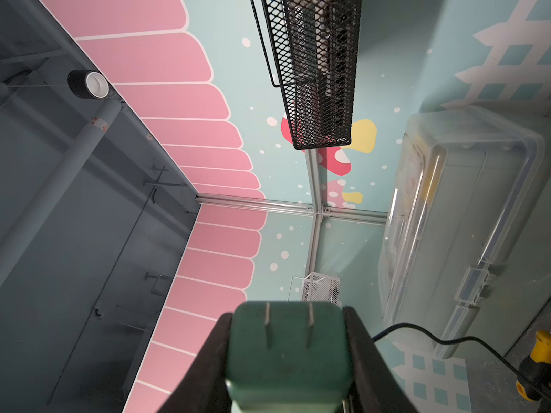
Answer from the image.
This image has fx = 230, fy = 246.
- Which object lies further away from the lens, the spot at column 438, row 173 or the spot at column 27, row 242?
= spot at column 27, row 242
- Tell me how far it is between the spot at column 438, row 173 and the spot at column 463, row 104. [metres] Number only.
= 0.217
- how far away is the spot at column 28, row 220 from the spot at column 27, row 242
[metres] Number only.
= 0.122
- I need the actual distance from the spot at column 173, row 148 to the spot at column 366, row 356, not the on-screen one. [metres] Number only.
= 0.848
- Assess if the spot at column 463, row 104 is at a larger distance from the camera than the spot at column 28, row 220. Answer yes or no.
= no
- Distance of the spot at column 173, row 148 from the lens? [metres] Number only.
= 0.796
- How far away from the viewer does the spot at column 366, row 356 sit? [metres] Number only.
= 0.069
